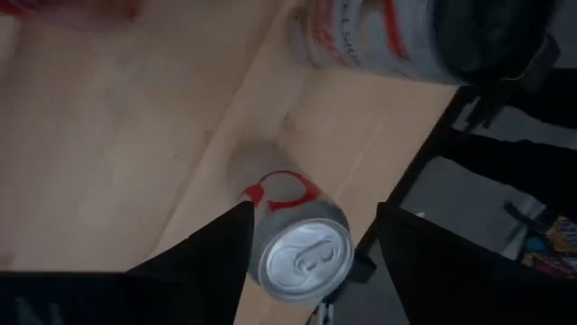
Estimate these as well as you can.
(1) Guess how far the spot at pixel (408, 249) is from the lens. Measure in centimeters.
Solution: 8.3 centimeters.
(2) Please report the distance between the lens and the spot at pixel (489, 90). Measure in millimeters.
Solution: 277 millimeters.
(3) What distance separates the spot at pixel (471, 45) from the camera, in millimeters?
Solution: 102 millimeters.
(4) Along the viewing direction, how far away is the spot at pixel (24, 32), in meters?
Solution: 0.184 meters.
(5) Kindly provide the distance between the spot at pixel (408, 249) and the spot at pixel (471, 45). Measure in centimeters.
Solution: 7.6 centimeters.
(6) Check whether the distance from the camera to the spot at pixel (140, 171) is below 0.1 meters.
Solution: No.
